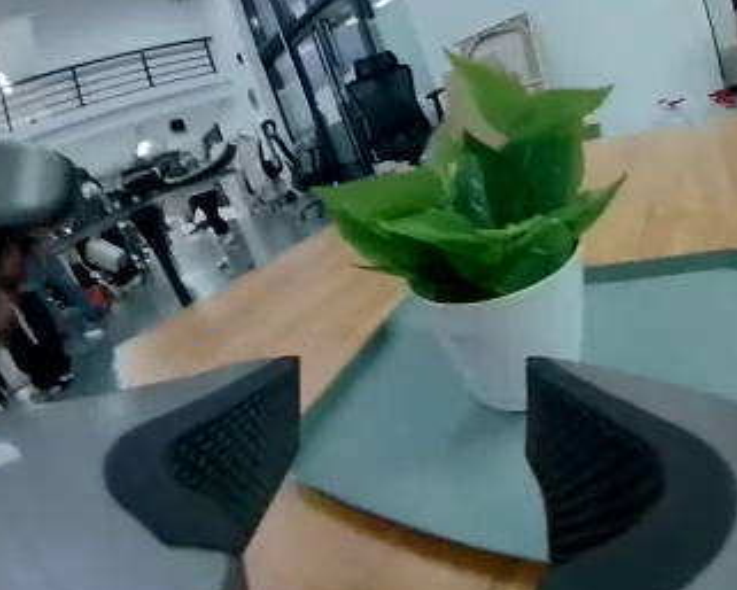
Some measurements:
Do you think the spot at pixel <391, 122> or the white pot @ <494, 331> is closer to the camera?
the white pot @ <494, 331>
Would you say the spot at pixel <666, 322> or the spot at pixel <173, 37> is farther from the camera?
the spot at pixel <173, 37>
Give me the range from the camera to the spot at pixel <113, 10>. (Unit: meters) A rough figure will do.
4.2 meters
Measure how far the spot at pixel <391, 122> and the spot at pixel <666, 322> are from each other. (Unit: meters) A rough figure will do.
2.5 meters
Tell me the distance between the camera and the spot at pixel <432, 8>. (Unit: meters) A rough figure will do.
2.4 meters
